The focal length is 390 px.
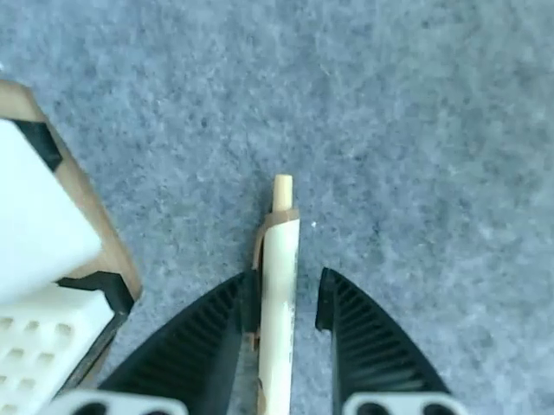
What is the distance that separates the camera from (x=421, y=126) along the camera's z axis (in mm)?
118

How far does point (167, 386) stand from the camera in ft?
0.264

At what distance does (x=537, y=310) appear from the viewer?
12.6cm

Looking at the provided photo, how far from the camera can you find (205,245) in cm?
12.5

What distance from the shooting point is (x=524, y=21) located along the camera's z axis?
0.371 ft

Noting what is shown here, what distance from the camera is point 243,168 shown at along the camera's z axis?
12.1 cm

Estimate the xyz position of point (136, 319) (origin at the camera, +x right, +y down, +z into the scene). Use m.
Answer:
(-0.050, 0.037, 0.130)

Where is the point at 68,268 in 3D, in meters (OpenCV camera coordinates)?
(-0.048, 0.013, 0.086)

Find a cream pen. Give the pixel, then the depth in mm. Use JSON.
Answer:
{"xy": [282, 233], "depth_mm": 115}

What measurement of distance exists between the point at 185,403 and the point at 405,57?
0.106 m

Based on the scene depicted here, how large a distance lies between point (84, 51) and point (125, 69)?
0.013 m

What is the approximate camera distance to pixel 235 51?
116 millimetres

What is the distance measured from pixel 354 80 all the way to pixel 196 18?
0.050 metres

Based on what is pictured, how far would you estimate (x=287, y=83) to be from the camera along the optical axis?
0.383ft
